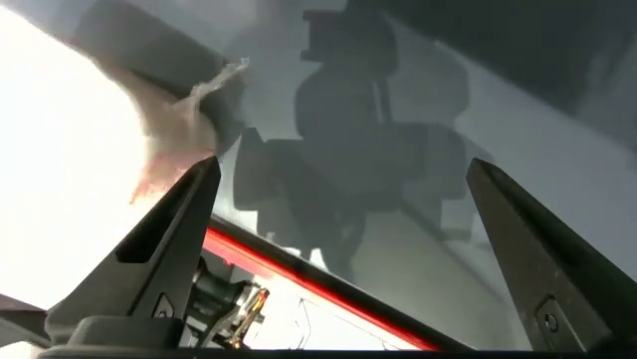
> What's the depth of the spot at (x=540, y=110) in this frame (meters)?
Estimated at 0.17 m.
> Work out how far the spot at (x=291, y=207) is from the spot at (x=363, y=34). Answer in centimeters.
Around 10 cm, point to point.
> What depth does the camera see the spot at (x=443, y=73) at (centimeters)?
It's about 17 cm away.
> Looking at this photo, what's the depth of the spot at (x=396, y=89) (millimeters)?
Somewhere near 173 mm.
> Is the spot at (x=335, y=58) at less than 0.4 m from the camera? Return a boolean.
true
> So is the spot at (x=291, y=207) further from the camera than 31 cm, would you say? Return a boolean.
false
